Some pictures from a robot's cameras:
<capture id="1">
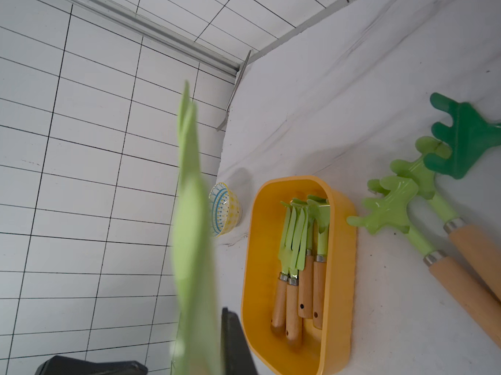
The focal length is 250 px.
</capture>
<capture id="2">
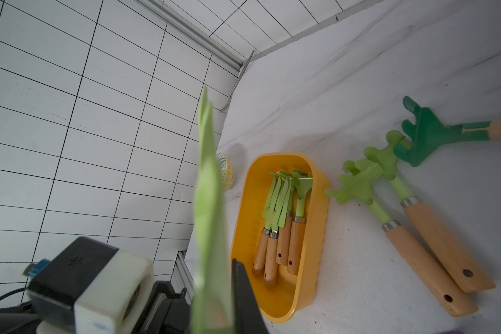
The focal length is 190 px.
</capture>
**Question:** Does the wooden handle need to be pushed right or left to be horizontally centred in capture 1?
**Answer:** left

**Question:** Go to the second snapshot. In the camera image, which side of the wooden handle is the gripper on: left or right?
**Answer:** left

